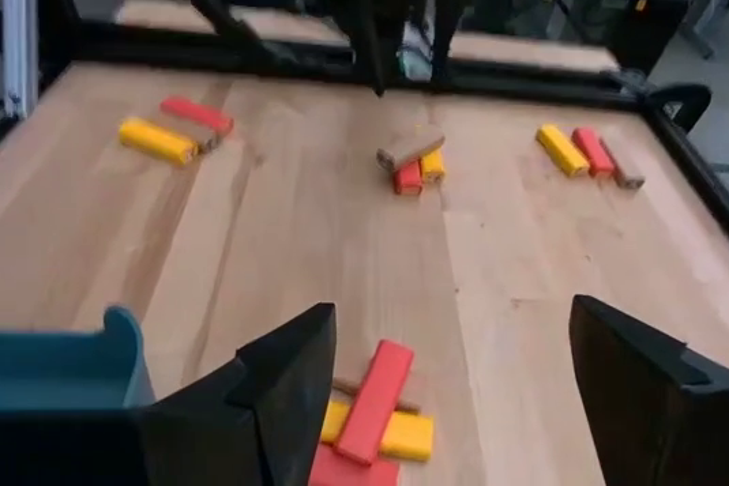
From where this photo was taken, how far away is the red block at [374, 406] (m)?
0.264 meters

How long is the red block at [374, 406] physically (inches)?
2.9 inches

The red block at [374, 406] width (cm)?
2.4 centimeters

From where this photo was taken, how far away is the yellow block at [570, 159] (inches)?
18.9 inches

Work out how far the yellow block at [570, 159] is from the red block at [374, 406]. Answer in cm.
35.3 centimeters

